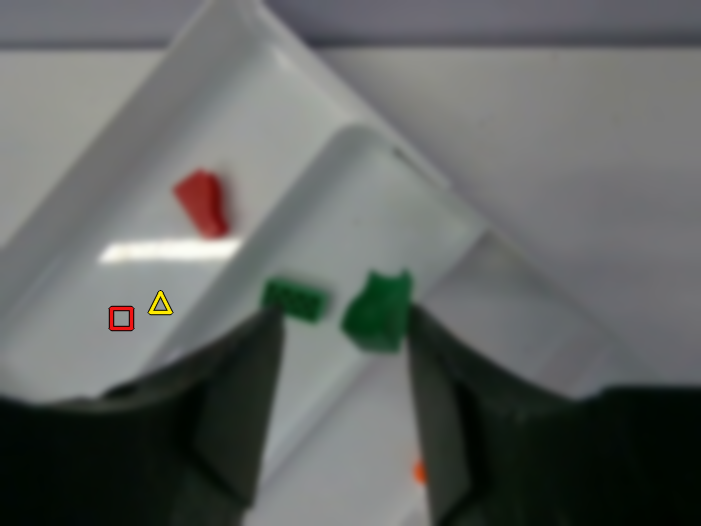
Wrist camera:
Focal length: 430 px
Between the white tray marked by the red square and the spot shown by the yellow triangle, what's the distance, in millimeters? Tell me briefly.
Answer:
Roughly 25 millimeters.
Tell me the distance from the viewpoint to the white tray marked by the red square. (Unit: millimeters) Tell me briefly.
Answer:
Roughly 237 millimeters from the viewpoint.
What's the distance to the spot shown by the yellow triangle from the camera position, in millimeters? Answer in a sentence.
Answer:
I'd say 236 millimeters.
